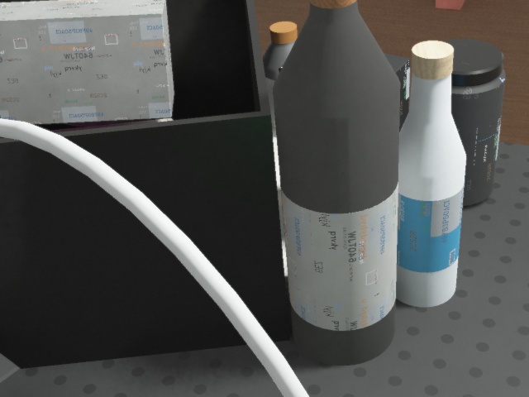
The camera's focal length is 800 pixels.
Prompt: Camera-to-pixel 282,17 range? Measure in inches. Roughly is fine.
Response: approximately 137 in

Prompt: Tell me: the bottle at 429,183 or pixel 240,99, which is nearer the camera?
Response: the bottle at 429,183

Prompt: Tell which is farther away: pixel 400,149 or pixel 27,83.
Response: pixel 27,83

